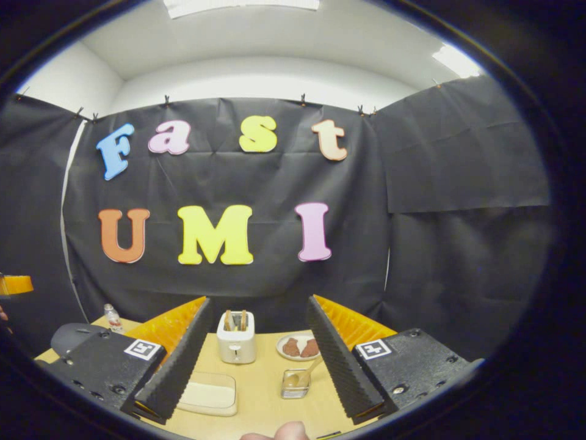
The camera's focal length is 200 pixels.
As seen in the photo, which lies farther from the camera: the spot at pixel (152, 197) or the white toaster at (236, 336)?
spot at pixel (152, 197)
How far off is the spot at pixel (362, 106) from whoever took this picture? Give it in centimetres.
119.4
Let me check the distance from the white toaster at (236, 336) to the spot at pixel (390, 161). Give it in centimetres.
129.3
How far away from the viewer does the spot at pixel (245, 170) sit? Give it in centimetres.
94.8
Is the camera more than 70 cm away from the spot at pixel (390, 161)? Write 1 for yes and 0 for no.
1
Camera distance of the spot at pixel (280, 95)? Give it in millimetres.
1045
